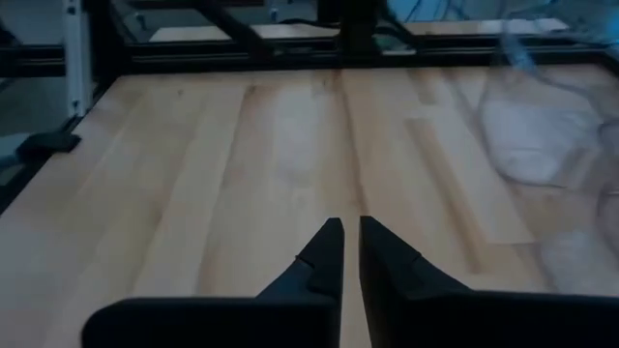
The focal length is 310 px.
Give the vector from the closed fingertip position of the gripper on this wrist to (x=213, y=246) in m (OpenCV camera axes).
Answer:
(-0.093, 0.040, 0.150)

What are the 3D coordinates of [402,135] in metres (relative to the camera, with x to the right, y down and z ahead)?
(0.103, -0.046, 0.355)

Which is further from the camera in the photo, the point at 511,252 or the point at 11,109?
the point at 11,109

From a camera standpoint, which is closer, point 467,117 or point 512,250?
point 512,250

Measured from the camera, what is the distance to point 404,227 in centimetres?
26.8

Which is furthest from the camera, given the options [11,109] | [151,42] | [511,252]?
[151,42]

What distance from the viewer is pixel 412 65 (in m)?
0.465

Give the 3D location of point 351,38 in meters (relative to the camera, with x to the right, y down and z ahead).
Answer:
(0.056, -0.198, 0.448)

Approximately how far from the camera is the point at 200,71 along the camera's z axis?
46.9 cm

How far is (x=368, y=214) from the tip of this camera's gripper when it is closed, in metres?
0.175

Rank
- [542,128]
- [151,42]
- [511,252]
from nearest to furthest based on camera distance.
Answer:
[511,252] < [542,128] < [151,42]

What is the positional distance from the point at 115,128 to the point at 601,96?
61.6 cm

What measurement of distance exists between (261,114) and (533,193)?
0.303 metres

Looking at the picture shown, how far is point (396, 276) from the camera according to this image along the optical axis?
64mm

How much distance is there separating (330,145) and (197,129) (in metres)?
0.160

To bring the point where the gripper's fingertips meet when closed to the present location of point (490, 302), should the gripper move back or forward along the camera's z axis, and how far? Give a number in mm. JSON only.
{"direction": "back", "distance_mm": 74}

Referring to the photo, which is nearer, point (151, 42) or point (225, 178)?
point (225, 178)

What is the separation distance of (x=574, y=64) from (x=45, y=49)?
79.4cm

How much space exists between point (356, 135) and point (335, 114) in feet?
0.157

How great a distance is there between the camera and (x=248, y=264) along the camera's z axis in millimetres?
247

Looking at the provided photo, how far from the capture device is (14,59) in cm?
46.3

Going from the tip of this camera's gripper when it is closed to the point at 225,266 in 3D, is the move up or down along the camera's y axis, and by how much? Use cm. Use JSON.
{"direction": "down", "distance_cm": 5.3}

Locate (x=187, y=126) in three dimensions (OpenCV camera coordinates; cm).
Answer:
(-15.2, -6.1, 37.7)

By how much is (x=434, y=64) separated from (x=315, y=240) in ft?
1.520

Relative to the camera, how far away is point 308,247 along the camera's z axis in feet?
0.257

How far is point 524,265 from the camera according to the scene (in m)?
0.242

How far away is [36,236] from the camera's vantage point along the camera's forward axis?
0.883 feet
